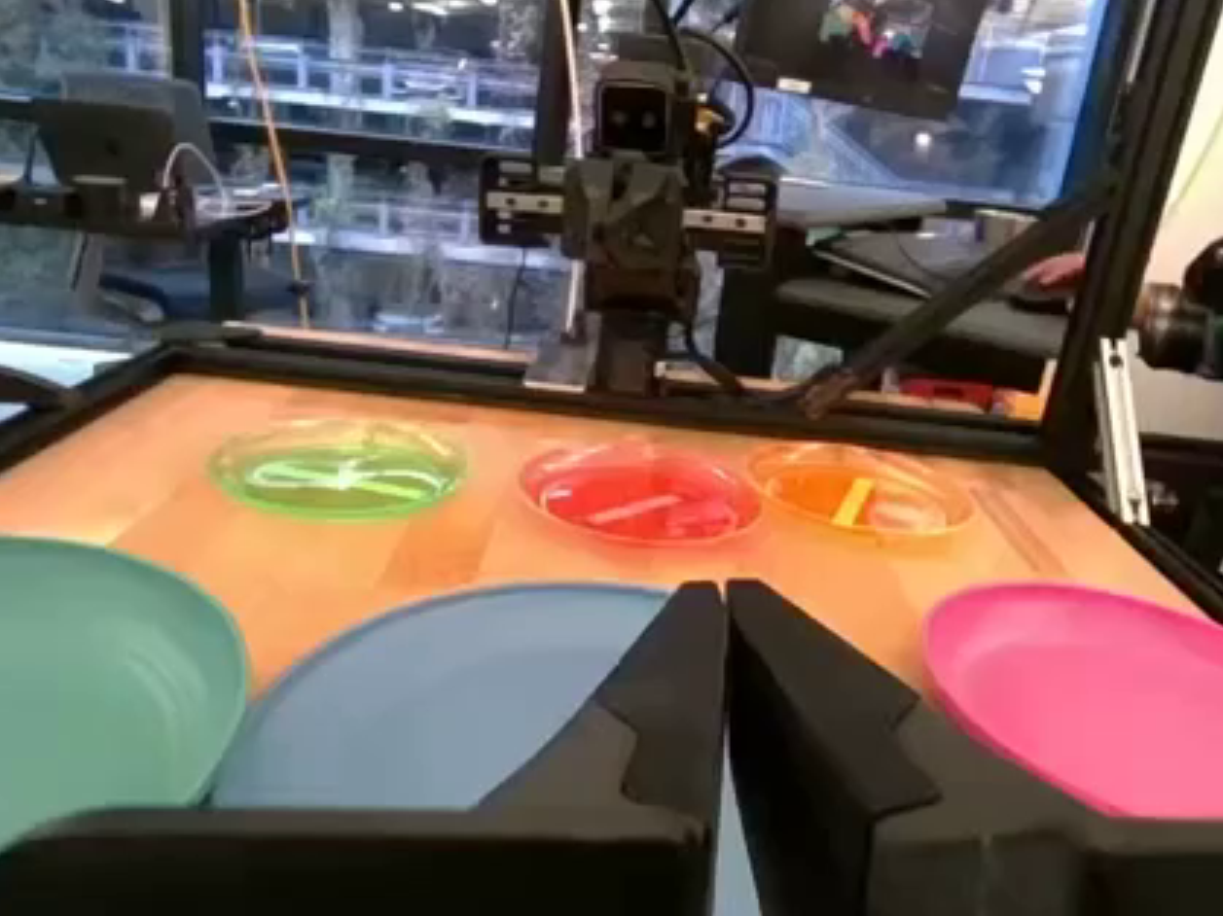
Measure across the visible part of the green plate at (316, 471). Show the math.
Physical span ~ 15.4 cm
Edge pixels: (211, 471), (462, 471)
Apparent span = 462 - 211 = 251 px
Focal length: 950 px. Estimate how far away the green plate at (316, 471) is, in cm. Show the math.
Distance from the camera = focal length * physical span / apparent span = 950 * 15.4 / 251 = 58.3 cm
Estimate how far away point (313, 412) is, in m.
0.701
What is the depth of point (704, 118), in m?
0.584
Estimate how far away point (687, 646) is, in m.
0.086
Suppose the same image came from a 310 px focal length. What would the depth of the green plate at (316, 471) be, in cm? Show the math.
Distance from the camera = focal length * physical span / apparent span = 310 * 15.4 / 251 = 19.0 cm
